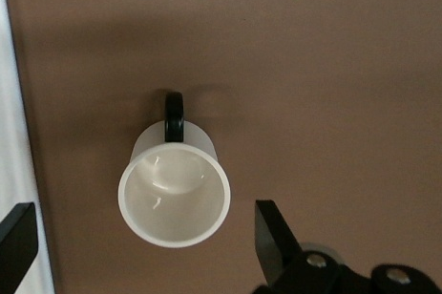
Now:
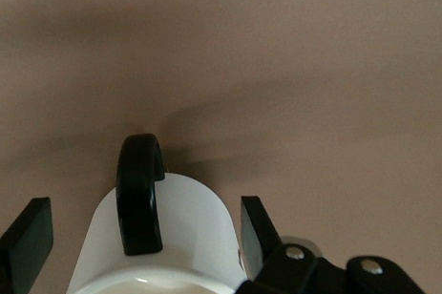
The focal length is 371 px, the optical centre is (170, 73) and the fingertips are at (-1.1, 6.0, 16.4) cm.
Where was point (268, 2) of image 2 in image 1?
[250, 32]
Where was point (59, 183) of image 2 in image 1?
[119, 121]
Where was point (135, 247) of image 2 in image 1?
[170, 139]
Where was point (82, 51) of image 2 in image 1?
[144, 48]
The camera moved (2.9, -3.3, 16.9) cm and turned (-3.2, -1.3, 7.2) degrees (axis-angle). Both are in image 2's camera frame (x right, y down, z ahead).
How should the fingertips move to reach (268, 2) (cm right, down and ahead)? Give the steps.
Same point in image 1: (250, 32)
Lens distortion: small, but the point shifts too little to triangulate reliably
Estimated depth ≈ 19.9 cm
Right of the camera = (x - centre x) * depth / focal length = (268 - 170) * 19.9 / 371 = 5.3 cm
Down from the camera = (y - centre y) * depth / focal length = (2 - 73) * 19.9 / 371 = -3.8 cm
From the fingertips = (right, down, depth) - fingertips = (5.3, -3.8, 19.9) - (-1.1, 6.0, 16.4) = (6.4, -9.8, 3.5) cm
Would closing now pinch that exact spot? no
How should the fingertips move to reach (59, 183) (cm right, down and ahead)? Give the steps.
Same point in image 1: (119, 121)
Lens distortion: small
Corrected for the turn = (119, 121) rotated by (3.2, 1.3, -7.2) degrees = (133, 105)
Shift in y = 105 - 183 = -78 px
Pixels from centre = 105 - 73 = 32 px
Depth = (focal length * move down - pixels from centre * move ahead) / shift = (371 * (-3.3) - 32 * 16.9) / (-78) = (-1224.3 - 540.8) / (-78) = -1765.1 / (-78) = 22.6 cm
Right of the camera = (x - centre x) * depth / focal length = (59 - 170) * 22.6 / 371 = -6.8 cm
Down from the camera = (y - centre y) * depth / focal length = (183 - 73) * 22.6 / 371 = 6.7 cm
From the fingertips = (right, down, depth) - fingertips = (-6.8, 6.7, 22.6) - (-1.1, 6.0, 16.4) = (-5.7, 0.7, 6.2) cm
Would closing now pinch that exact spot? no
